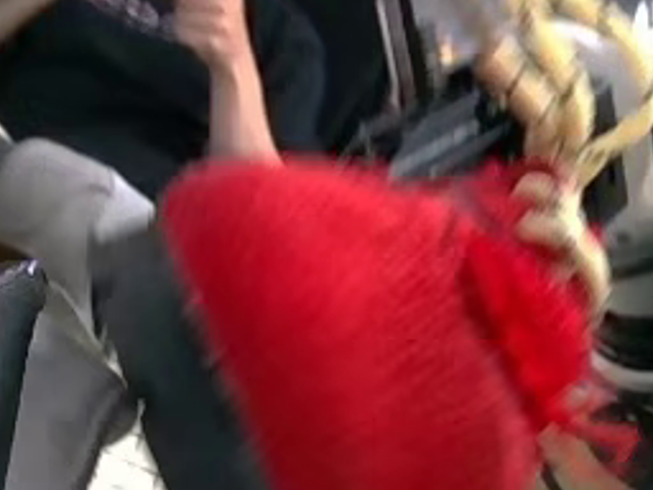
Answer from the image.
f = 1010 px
How far apart, point to point, are the spot at pixel x=205, y=207 and the spot at pixel x=485, y=412 in inches?
=> 1.6 in.
How far apart, point to point, are the spot at pixel x=585, y=156 and the spot at pixel x=279, y=261 in inches?
=> 3.6 in.
How far apart, point to point, are the spot at pixel x=70, y=455 and the spot at pixel x=123, y=358 in inches?
=> 0.6 in.
What depth does the camera see the spot at pixel x=205, y=207 at in inches?
=> 4.7 in.
For this image, determine the depth of the spot at pixel x=585, y=156. [inches]
=> 7.3 in.
ok so the spot at pixel x=279, y=261 and the spot at pixel x=228, y=39, which one is further away from the camera in this shot
=> The spot at pixel x=228, y=39.
I want to know how far the spot at pixel x=70, y=455 is from the camera. [inches]
=> 5.2 in.
How far off is the spot at pixel x=485, y=412 from whoever took this picture in inches?
=> 4.5 in.
